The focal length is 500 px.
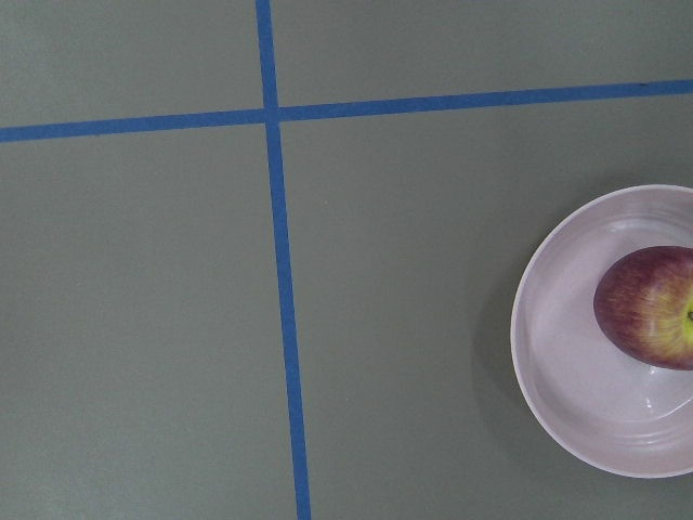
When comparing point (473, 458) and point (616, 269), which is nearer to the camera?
point (616, 269)

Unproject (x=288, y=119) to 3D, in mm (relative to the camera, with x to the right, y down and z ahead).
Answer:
(-41, -100, 354)

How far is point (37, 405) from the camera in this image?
1.173 ft

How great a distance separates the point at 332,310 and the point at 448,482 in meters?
0.15

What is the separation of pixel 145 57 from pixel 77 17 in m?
0.06

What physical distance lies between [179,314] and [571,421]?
28.6cm

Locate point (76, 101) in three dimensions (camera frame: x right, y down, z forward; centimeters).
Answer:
(-18.9, -11.2, 35.0)

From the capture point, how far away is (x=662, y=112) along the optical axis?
0.36m

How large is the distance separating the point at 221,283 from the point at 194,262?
0.02 m

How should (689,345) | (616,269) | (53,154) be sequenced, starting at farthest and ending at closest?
1. (53,154)
2. (616,269)
3. (689,345)

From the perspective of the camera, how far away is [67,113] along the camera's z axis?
0.35 m

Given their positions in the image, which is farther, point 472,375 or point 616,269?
point 472,375

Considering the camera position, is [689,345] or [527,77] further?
[527,77]

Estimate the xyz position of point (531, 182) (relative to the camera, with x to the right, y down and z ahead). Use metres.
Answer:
(0.132, -0.057, 0.359)

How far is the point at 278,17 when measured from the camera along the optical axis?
35.1cm

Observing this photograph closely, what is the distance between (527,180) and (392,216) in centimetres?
10.0

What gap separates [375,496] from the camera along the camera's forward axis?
0.36 metres

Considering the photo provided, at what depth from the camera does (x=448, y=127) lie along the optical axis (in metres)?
0.36

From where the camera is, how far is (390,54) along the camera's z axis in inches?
13.92

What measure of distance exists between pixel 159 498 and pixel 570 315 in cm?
32.2

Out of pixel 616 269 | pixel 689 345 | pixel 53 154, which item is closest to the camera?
pixel 689 345

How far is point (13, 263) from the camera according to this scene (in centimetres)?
35.3

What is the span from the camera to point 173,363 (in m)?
0.36
